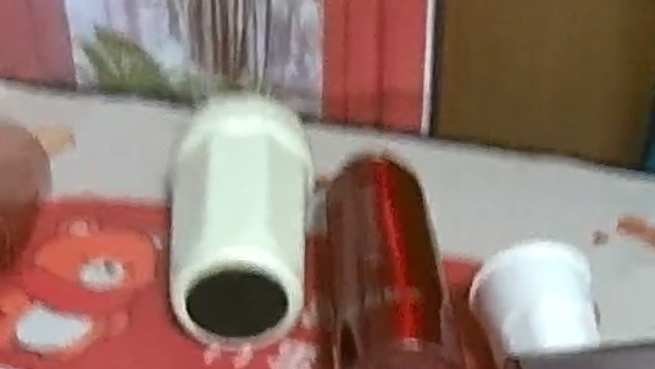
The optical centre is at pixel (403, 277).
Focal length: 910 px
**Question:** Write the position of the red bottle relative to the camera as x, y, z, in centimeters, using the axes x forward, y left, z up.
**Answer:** 43.3, -1.9, -1.0

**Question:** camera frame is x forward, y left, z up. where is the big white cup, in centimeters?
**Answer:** 46.0, 5.7, 2.6

